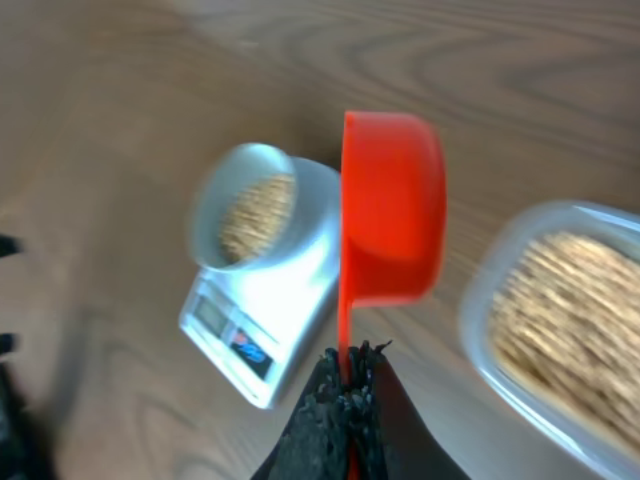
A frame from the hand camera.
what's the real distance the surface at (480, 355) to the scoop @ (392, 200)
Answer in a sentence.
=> Between the surface at (480, 355) and the scoop @ (392, 200), the distance is 16.5 centimeters.
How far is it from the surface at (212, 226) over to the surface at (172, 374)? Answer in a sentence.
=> The actual distance between the surface at (212, 226) and the surface at (172, 374) is close to 18.5 centimeters.
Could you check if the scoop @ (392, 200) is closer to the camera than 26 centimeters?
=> yes
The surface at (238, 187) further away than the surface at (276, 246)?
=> yes
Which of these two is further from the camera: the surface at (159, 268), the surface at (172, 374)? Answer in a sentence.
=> Of the surface at (159, 268) and the surface at (172, 374), the one sitting further away is the surface at (159, 268).
